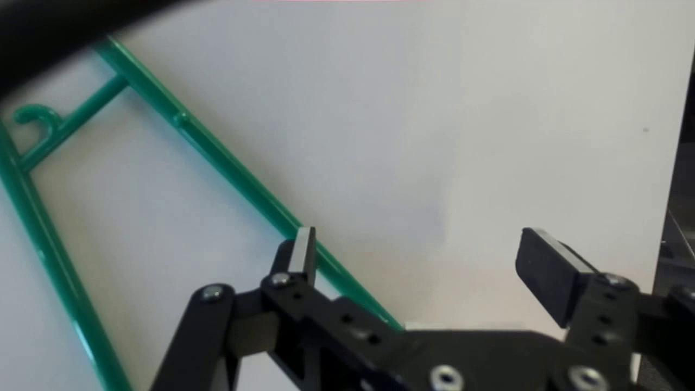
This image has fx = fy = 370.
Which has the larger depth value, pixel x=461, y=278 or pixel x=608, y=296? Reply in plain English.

Looks like pixel x=461, y=278.

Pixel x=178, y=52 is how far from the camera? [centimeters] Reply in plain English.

I'd say 15.3 cm.

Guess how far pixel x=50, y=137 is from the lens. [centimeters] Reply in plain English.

Estimated at 14.5 cm.

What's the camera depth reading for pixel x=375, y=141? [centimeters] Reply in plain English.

The depth is 17.2 cm.

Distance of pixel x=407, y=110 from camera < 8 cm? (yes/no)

no

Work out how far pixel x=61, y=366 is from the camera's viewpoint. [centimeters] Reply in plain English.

About 14.8 cm.

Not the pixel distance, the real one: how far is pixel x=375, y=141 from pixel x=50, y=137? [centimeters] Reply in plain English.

My estimate is 13.2 cm.

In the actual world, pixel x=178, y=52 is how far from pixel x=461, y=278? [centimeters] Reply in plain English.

About 16.3 cm, straight-line.

